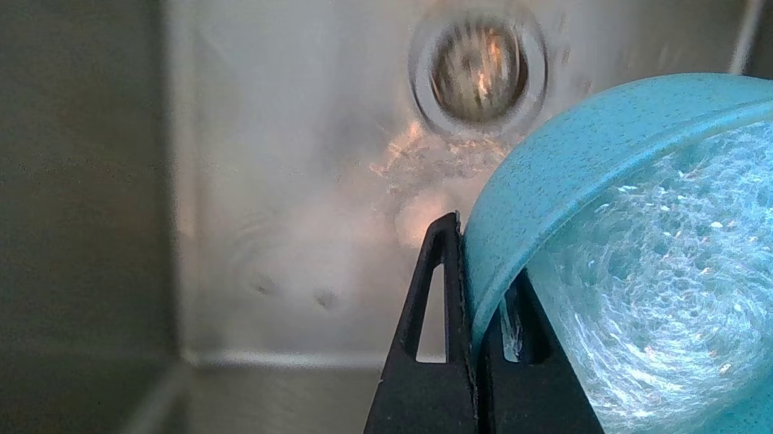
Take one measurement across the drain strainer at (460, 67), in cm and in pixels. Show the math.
Actual size: about 12.1 cm
Endpoints: (409, 65), (545, 71)
Size in pixels = sqrt((545 - 409)^2 + (71 - 65)^2) = 136 px
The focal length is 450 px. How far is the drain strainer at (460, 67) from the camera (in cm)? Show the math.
Depth = focal length * actual size / size in pixels = 450 * 12.1 / 136 = 40.0 cm
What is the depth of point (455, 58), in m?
0.373
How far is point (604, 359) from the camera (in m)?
0.146
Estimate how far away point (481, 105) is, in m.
0.389
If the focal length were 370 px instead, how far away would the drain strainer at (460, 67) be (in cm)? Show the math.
Depth = focal length * actual size / size in pixels = 370 * 12.1 / 136 = 32.9 cm
